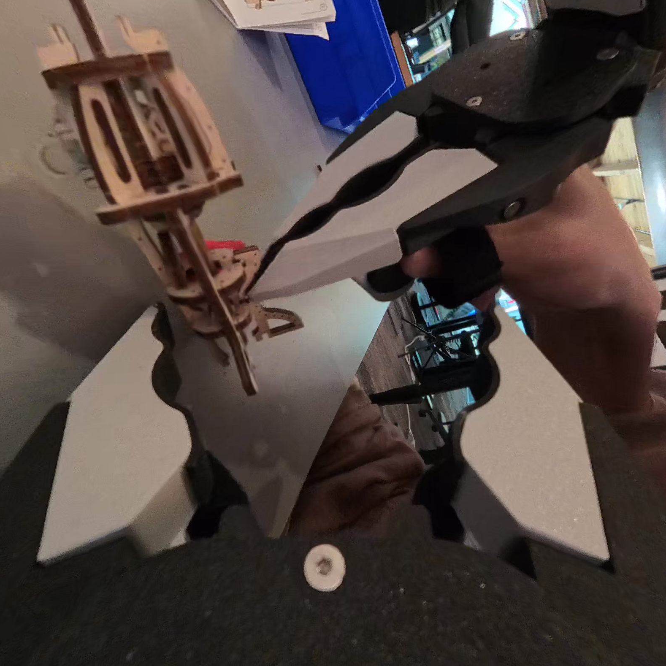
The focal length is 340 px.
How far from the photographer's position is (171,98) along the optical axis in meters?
0.088

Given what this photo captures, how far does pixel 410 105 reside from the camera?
15.0 cm

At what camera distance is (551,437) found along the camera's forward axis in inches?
2.95

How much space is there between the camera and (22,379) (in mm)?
98

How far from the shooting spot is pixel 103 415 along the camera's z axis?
0.078 m

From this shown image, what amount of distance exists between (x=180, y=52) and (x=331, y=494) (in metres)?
0.307

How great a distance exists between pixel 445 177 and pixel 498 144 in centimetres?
2.1

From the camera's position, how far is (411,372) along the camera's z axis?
9.966 feet

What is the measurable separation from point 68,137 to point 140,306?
6.5 cm

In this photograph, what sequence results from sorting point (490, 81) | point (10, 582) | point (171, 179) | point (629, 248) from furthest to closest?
point (629, 248)
point (490, 81)
point (171, 179)
point (10, 582)

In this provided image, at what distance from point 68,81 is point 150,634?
0.110m

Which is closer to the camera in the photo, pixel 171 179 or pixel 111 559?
pixel 111 559

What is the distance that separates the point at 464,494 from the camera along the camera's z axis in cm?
7.1

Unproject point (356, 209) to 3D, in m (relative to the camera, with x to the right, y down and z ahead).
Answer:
(0.009, -0.047, 0.129)

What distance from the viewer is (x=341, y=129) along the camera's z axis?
1.589ft

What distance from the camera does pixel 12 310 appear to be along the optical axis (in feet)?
0.328

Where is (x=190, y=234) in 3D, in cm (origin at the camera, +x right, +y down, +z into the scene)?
(-4.2, -2.9, 10.0)

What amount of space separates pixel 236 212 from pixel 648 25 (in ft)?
0.645

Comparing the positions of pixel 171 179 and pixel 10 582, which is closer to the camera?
pixel 10 582

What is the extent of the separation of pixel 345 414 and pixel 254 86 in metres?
0.296

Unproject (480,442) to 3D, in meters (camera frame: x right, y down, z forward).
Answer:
(0.032, 0.024, 0.074)

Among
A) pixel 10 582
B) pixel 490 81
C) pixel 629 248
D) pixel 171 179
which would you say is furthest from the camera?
pixel 629 248
